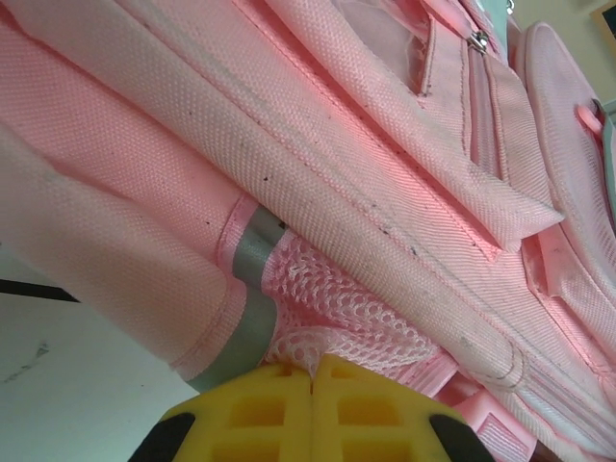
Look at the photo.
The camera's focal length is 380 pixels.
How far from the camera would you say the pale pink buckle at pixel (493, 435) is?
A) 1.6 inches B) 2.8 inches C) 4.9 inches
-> C) 4.9 inches
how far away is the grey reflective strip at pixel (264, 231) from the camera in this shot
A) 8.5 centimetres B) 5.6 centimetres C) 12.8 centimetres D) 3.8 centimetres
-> A) 8.5 centimetres
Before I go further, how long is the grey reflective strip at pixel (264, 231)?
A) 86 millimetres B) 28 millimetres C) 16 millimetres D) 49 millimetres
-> C) 16 millimetres
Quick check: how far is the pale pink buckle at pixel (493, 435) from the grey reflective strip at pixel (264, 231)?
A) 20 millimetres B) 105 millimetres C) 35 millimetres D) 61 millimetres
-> B) 105 millimetres
